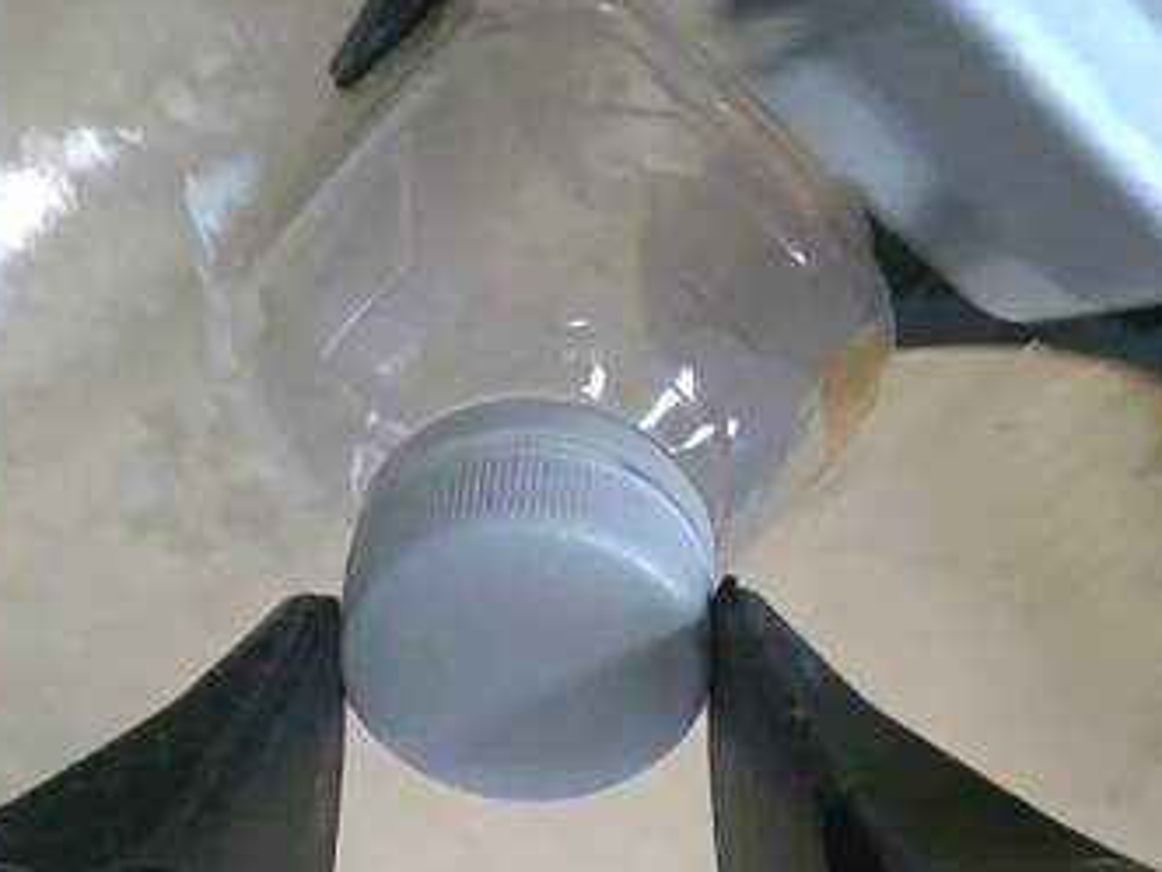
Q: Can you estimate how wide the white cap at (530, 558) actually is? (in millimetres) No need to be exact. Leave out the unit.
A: 37
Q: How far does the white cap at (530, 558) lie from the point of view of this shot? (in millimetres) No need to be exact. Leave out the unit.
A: 134
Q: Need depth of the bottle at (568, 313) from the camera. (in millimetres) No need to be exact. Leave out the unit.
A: 179
